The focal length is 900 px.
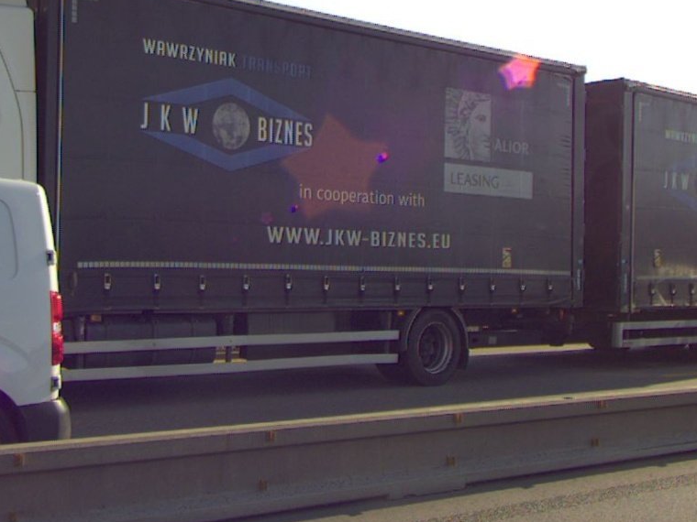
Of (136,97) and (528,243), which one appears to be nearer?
(136,97)

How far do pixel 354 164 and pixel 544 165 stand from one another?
11.3ft

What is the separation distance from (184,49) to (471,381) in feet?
16.5

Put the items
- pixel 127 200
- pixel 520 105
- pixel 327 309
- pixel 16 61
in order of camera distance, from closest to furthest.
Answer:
pixel 16 61 → pixel 127 200 → pixel 327 309 → pixel 520 105

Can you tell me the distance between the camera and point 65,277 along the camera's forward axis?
16.6ft

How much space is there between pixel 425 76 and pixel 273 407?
4.46 meters

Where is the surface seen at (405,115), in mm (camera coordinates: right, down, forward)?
(640, -1632, 10790)

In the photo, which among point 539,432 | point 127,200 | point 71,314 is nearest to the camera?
point 71,314

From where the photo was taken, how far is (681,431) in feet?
25.4

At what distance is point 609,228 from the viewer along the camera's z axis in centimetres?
1352

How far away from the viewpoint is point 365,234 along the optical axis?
406 inches

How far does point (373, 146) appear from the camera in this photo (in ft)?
34.0

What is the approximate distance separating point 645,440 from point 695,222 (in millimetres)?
8188

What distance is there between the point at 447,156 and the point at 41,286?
7.01 m

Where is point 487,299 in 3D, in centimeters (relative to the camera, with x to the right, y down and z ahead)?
(172, 48, 1194)

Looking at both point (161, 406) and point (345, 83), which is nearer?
point (161, 406)

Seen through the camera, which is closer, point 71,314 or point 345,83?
point 71,314

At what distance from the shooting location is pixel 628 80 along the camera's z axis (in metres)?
13.7

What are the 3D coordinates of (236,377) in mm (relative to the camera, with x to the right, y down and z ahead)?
(-1283, 1286, 10236)

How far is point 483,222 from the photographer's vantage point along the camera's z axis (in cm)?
1157

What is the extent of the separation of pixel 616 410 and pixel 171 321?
13.2ft

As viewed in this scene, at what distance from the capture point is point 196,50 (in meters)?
8.86

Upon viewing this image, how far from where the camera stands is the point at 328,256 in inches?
393
